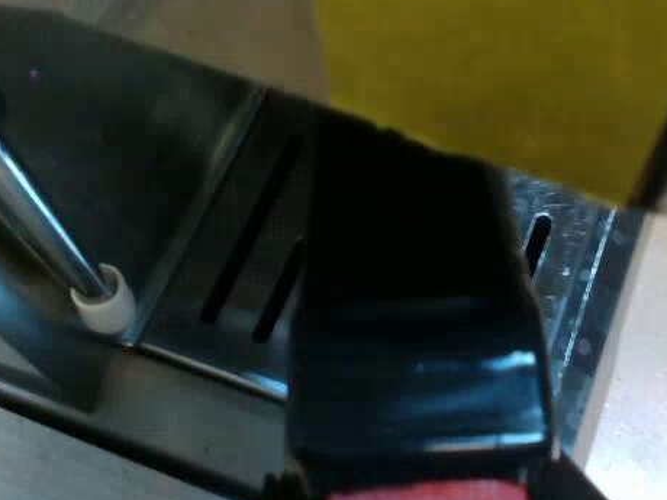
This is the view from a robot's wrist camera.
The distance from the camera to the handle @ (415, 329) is 86 millimetres.
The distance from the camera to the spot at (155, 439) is 238 millimetres.
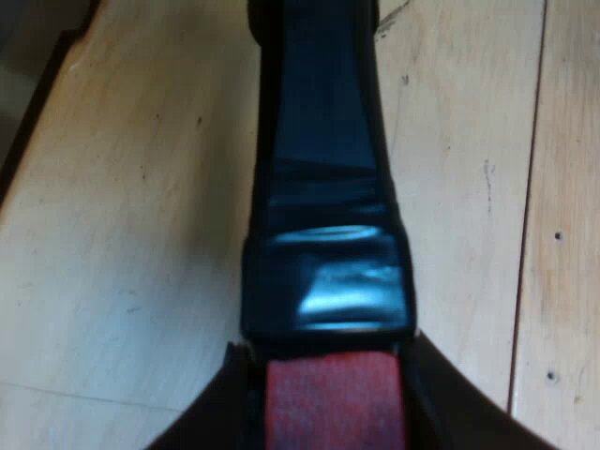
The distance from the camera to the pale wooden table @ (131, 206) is 282 millimetres.
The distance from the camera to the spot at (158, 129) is 299 millimetres.
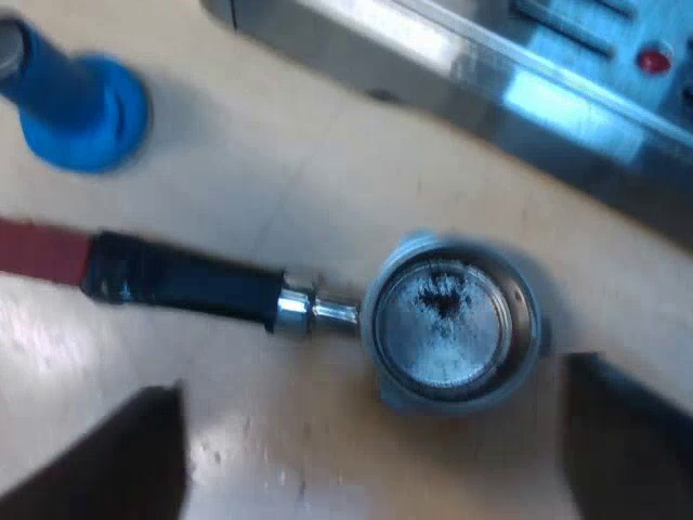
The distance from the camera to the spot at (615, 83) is 209 millimetres.
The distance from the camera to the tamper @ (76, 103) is 238 millimetres.
